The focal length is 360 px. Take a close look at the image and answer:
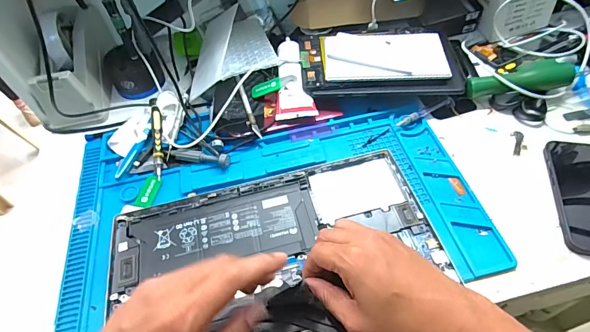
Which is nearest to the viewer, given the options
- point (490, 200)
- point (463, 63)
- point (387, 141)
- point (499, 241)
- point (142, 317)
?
point (142, 317)

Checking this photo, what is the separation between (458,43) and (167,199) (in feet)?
1.646

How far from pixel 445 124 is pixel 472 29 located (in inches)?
9.11

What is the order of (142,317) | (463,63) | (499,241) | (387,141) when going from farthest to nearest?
(463,63), (387,141), (499,241), (142,317)

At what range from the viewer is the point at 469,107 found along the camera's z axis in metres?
0.526

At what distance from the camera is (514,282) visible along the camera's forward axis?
1.205ft

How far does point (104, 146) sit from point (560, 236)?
57.9cm

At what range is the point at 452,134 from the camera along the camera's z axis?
49.2cm

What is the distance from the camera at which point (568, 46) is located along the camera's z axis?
1.878ft

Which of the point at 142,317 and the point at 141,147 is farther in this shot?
the point at 141,147

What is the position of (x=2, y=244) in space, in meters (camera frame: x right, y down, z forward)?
(-1.160, 0.313, 1.414)

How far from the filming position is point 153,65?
56.2cm

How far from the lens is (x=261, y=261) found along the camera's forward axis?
0.273m

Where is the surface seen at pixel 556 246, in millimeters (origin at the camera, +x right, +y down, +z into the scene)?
(283, 87, 386)

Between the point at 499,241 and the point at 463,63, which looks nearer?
the point at 499,241

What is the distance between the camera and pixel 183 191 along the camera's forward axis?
1.490ft

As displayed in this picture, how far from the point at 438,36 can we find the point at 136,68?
0.459 metres

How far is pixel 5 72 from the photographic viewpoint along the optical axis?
47.1 cm

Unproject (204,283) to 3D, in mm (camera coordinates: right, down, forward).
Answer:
(-64, 83, 253)

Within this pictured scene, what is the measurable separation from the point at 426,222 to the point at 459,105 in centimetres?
21.8

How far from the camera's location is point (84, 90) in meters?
0.514

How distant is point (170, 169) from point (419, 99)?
374 mm

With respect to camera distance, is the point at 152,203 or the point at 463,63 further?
the point at 463,63
